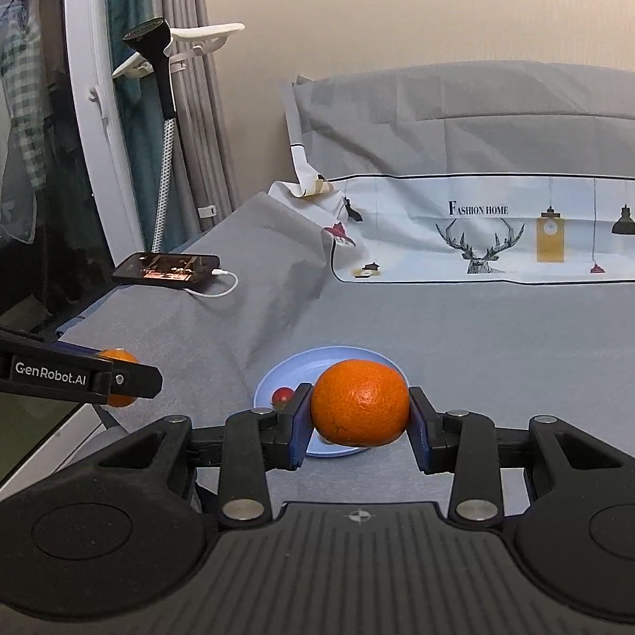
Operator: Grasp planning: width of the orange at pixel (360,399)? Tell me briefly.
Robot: 3.0 centimetres wide.
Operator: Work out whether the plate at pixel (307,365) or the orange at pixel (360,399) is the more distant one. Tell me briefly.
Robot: My answer is the plate.
